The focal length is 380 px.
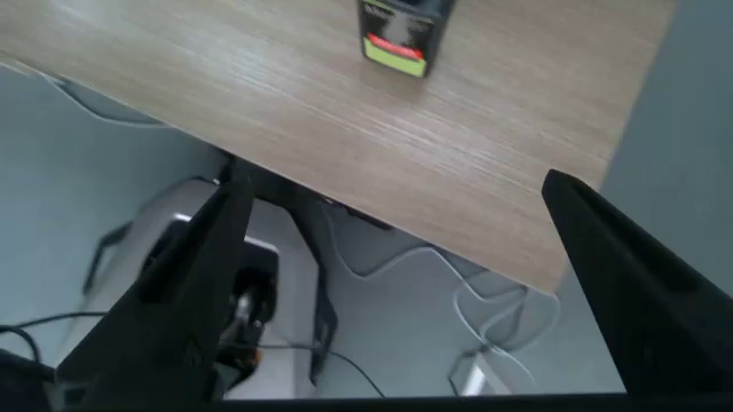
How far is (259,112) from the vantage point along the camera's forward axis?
1.126 ft

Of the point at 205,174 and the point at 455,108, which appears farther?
the point at 205,174

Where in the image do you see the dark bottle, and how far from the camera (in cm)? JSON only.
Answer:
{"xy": [400, 28], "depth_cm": 26.5}

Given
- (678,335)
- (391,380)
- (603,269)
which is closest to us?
(678,335)

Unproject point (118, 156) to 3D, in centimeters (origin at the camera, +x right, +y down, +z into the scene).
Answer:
(-69.4, -13.6, 105.1)

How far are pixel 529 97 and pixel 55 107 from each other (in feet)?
4.232

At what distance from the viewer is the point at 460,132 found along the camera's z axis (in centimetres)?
34.3

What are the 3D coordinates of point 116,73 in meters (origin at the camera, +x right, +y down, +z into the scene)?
(-0.233, -0.122, 0.349)

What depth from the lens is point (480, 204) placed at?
0.344 metres

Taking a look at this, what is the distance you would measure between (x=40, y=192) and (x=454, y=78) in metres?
1.216

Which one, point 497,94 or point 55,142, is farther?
point 55,142

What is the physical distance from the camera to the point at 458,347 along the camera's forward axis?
97.9cm

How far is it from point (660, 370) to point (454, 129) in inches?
11.32

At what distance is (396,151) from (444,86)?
0.243ft

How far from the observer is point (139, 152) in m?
1.051

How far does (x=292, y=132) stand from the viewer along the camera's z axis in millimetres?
342

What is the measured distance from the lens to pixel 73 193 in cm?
104.1

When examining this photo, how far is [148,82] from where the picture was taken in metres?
0.347
